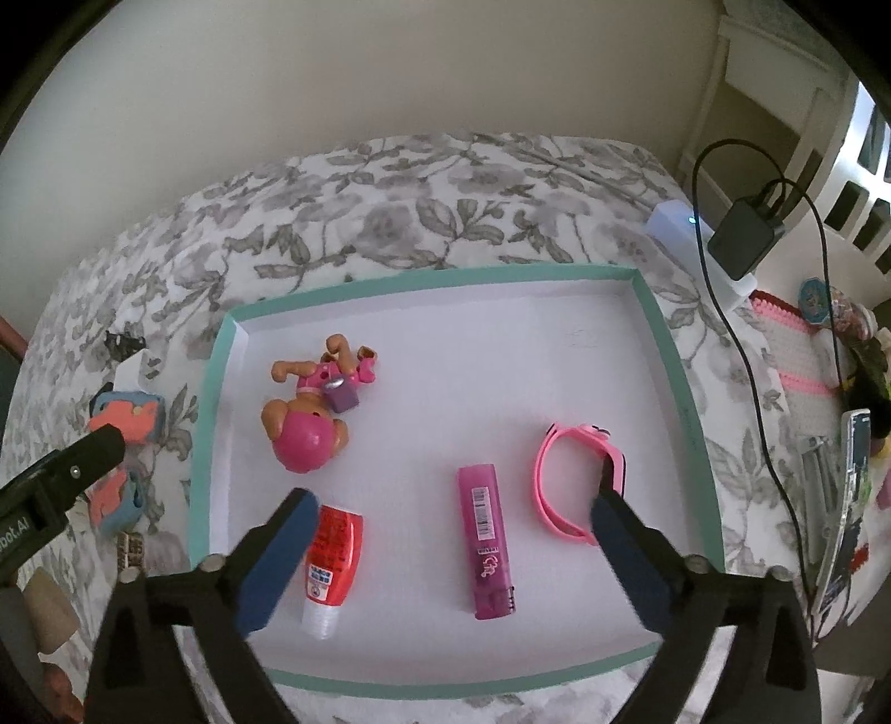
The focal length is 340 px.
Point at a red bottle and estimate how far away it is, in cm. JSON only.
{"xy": [329, 563], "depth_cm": 14.5}
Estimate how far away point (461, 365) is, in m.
0.206
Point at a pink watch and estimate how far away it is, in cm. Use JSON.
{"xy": [574, 482], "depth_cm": 17.4}
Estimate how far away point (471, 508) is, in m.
0.163
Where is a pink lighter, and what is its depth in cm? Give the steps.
Location: (488, 543)
Endpoints: (466, 544), (506, 539)
Span in the image = √((506 − 466)² + (544 − 539)²) = 40 px
Physical span ≈ 1.9 cm
Distance = focal length × physical span / span in the image = 340 × 1.9 / 40 = 16.1 cm
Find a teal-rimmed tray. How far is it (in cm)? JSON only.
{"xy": [672, 359], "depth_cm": 17.8}
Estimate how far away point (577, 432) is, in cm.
17.2
